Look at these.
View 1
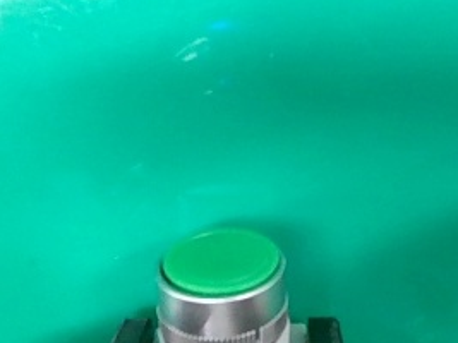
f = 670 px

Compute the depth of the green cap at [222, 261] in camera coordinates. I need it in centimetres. 14.2 centimetres.
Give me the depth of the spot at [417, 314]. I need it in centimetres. 16.5 centimetres.
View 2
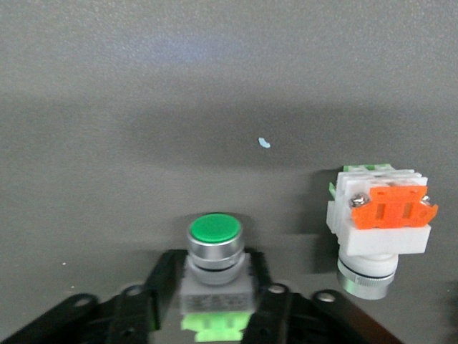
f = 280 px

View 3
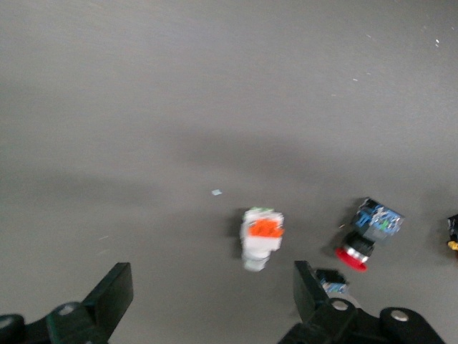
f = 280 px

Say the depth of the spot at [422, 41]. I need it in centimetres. 26.3 centimetres.
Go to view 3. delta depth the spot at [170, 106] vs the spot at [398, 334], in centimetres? 17.3 centimetres.
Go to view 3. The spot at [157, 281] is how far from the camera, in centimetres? 32.8 centimetres.
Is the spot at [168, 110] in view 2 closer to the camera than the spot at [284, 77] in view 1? Yes.
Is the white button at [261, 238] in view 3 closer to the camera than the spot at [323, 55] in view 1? No.
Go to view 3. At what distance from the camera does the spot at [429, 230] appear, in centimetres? 34.1 centimetres.
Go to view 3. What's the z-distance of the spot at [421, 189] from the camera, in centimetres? 31.9 centimetres.
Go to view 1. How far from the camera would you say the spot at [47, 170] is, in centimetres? 15.8 centimetres.
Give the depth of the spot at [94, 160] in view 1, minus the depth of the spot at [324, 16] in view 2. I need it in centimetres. 4.2 centimetres.
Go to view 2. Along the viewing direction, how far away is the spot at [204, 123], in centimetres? 13.1 centimetres.
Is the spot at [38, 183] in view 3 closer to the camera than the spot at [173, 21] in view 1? No.
